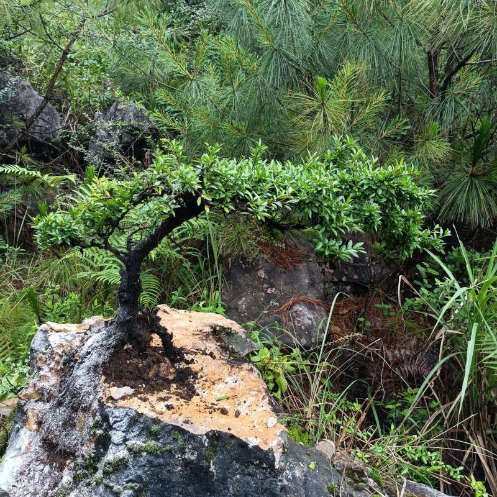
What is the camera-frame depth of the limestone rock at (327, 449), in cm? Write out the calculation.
Edge pixels: (319, 441), (334, 453)
Actual size parallel to the image plane ≈ 10.1 cm
Apparent size = √((334 − 319)² + (453 − 441)²) = 19 px
Focal length ≈ 460 px
Depth = focal length × actual size / apparent size = 460 × 10.1 / 19 = 244.5 cm
